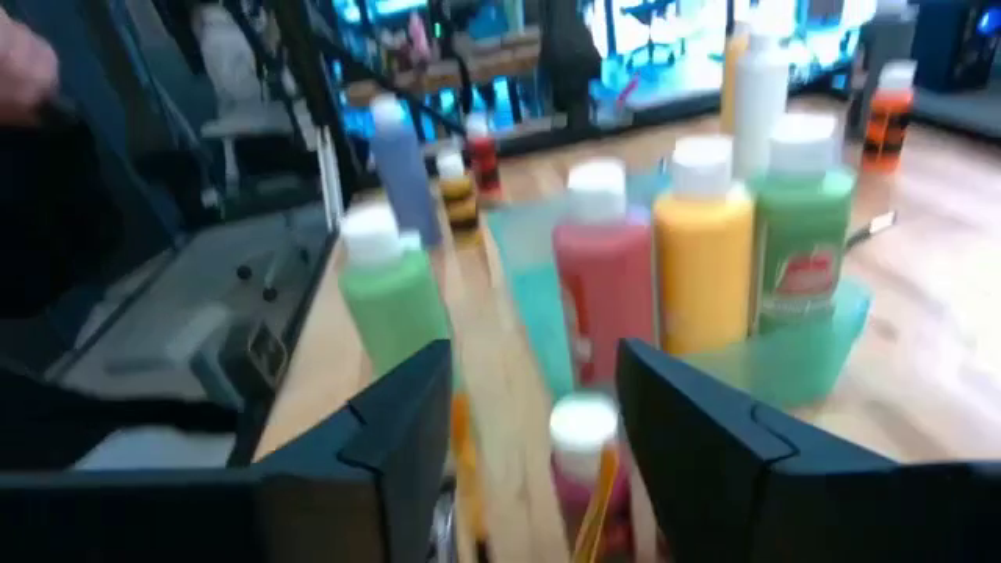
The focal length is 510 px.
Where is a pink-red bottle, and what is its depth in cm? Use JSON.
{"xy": [602, 240], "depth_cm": 24.0}
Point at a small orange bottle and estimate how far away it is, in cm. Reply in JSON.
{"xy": [892, 102], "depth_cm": 49.9}
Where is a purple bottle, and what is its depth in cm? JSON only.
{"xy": [398, 154], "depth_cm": 52.5}
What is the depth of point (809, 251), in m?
0.25
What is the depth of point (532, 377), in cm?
37.2
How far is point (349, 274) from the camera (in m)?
0.26
